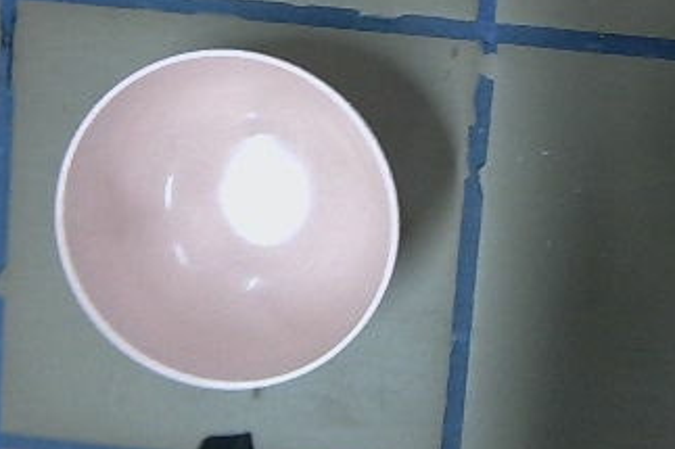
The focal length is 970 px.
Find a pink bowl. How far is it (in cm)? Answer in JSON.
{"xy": [228, 205], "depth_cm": 47.5}
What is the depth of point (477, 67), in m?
0.472
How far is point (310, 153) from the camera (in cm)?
46.8
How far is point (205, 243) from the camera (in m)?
0.476
